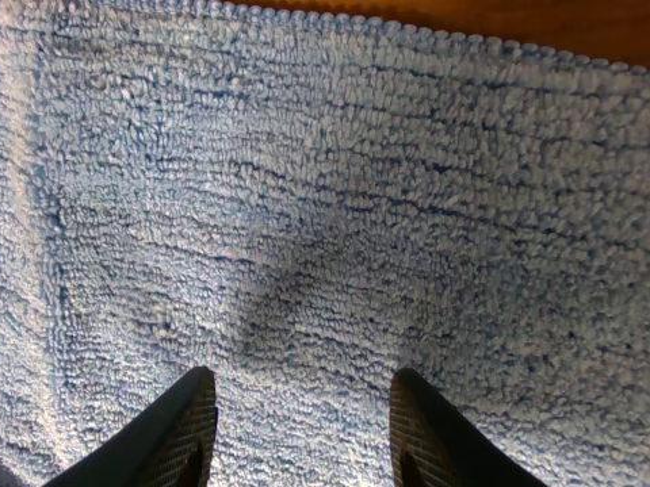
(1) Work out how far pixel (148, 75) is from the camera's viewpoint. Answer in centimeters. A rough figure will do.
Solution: 9 cm
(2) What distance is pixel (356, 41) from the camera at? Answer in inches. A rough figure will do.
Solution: 3 in
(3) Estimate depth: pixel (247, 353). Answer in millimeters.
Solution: 108 mm
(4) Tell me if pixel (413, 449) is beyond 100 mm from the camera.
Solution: Nope
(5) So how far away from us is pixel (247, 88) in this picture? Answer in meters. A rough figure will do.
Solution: 0.09 m
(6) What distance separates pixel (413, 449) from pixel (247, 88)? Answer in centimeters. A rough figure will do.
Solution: 8 cm
